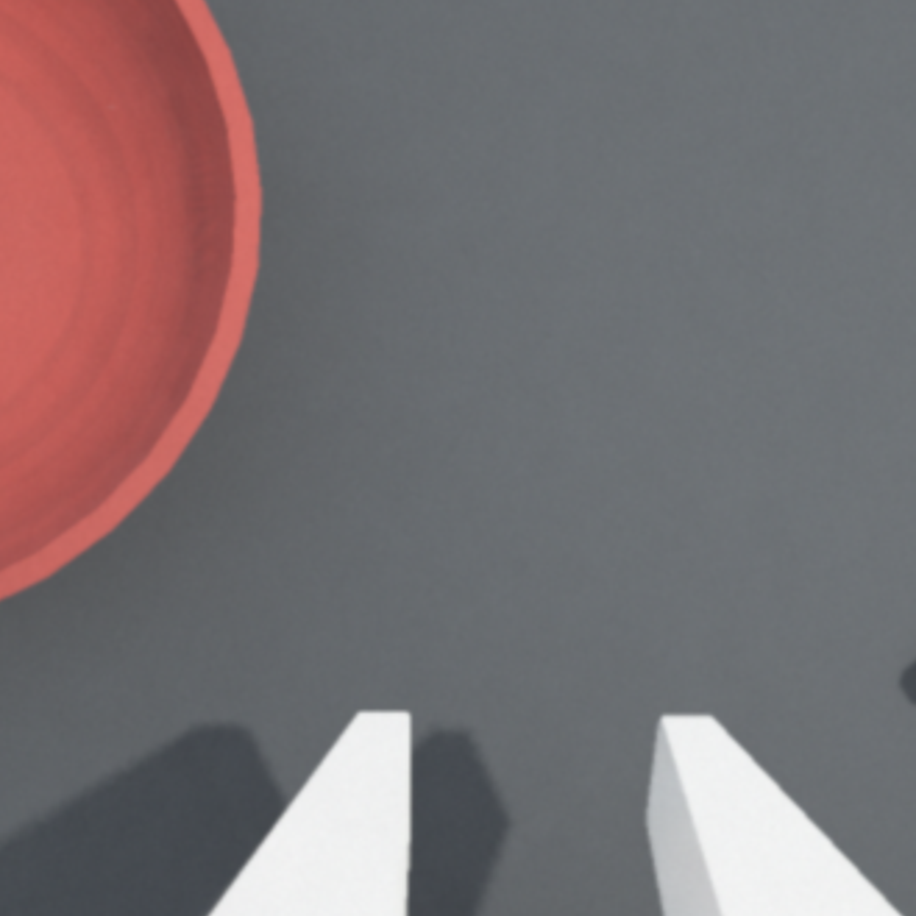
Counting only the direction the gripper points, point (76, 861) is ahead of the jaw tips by 9mm.
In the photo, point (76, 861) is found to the left of the gripper.
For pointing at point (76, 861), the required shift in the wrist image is down.
